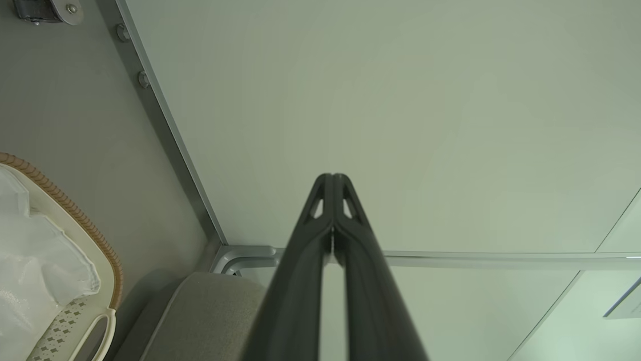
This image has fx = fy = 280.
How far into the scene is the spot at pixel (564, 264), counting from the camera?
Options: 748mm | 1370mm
748mm
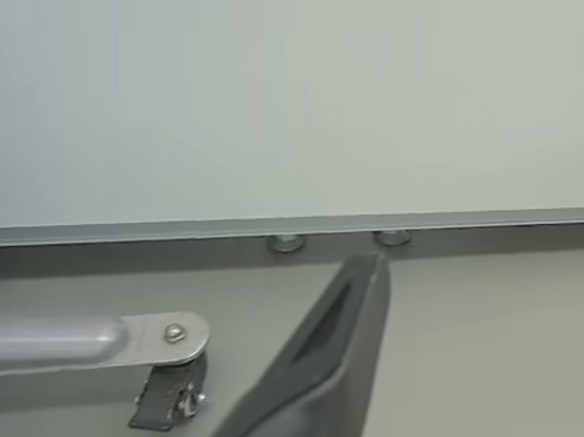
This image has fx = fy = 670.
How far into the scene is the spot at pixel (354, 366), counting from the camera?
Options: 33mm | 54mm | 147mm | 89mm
89mm
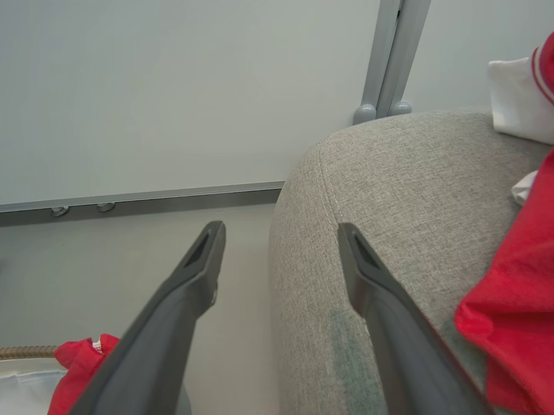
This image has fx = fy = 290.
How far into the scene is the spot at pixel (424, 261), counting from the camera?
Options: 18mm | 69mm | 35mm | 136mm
136mm
